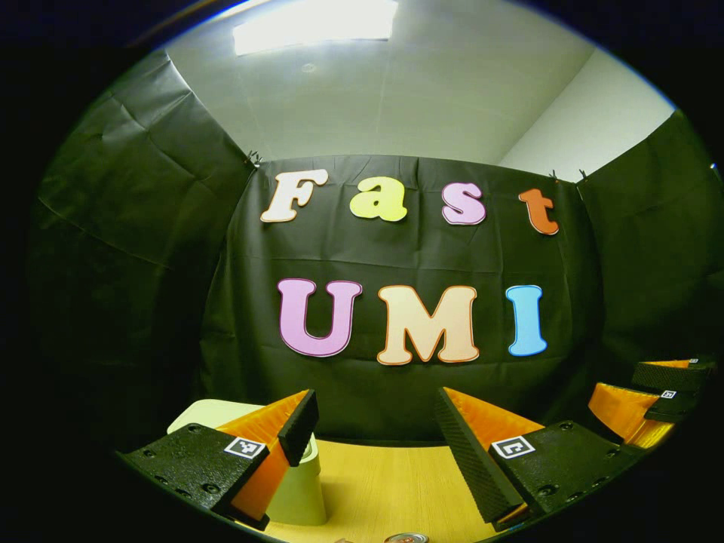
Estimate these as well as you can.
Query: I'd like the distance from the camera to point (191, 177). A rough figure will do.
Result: 65 cm
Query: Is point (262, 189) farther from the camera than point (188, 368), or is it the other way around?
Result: point (262, 189)
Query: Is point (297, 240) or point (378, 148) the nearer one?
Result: point (297, 240)
